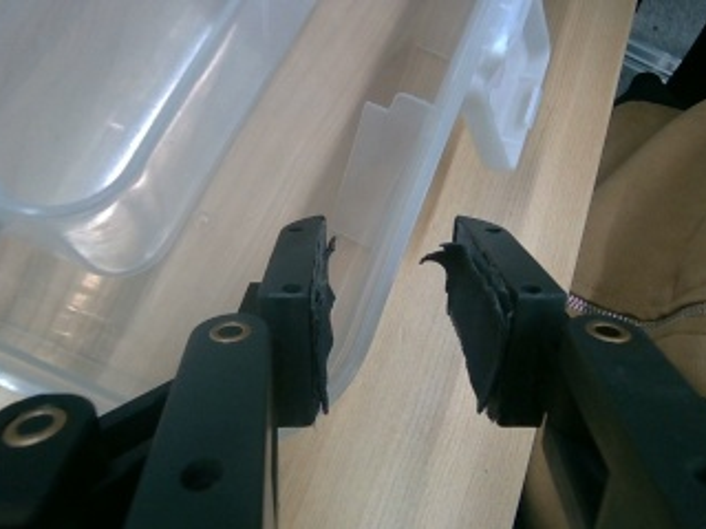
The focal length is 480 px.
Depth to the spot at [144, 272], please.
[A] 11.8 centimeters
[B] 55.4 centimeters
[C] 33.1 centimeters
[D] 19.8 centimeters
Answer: D
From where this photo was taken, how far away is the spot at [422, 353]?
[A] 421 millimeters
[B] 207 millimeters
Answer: B
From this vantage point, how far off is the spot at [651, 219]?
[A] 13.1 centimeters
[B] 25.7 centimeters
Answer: B
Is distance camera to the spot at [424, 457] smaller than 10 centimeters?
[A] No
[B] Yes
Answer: A
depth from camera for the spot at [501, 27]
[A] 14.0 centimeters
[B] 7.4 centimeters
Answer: A
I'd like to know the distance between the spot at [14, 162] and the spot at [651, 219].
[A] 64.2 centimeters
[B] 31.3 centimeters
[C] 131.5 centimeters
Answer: B
